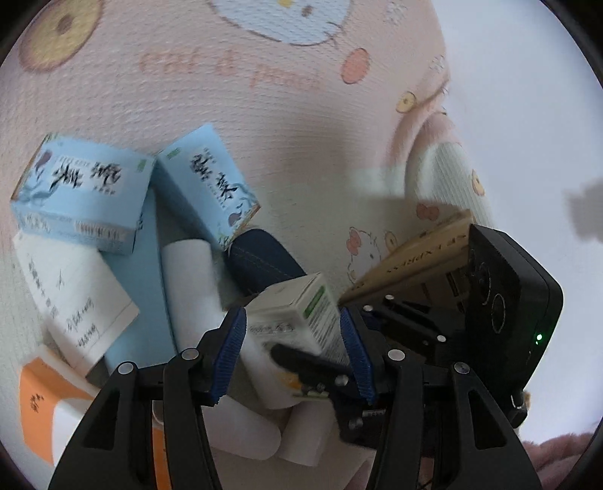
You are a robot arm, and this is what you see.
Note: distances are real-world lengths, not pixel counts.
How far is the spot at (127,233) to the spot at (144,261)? My estimate is 3.4 cm.
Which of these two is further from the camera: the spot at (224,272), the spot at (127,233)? The spot at (224,272) is further.
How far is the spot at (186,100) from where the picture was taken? It's roughly 15.4 cm from the lens.
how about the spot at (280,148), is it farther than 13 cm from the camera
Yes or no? yes
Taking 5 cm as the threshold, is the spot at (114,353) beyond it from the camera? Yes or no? yes
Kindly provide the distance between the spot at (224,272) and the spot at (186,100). Straight line: 16.2 cm.
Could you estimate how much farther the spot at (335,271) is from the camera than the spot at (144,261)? Around 17.8 cm, I think.
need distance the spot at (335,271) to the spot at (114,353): About 27.8 cm.
